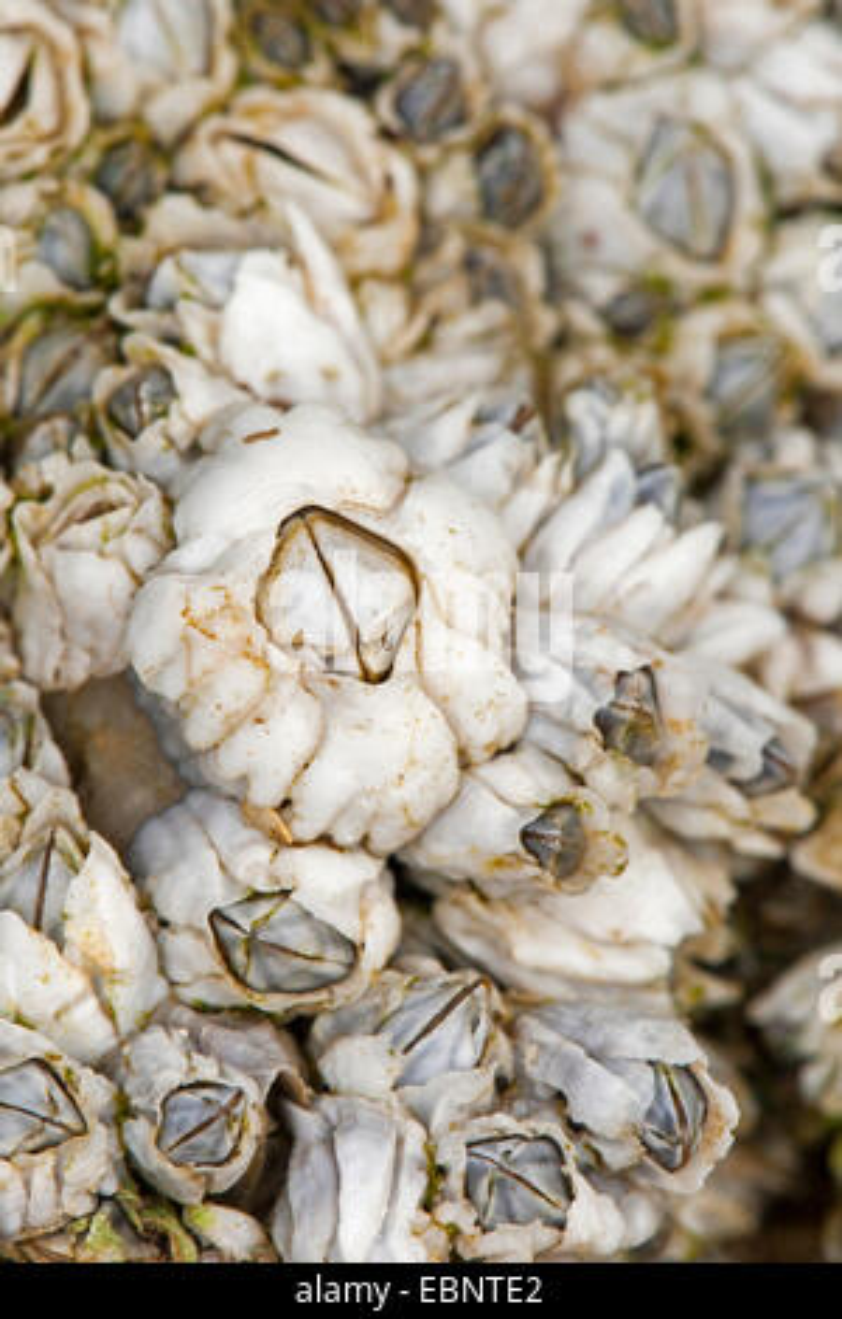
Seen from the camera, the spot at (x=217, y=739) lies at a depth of 7 cm.
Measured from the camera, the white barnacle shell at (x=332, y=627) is 7 cm away.
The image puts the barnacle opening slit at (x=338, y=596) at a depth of 7 cm.
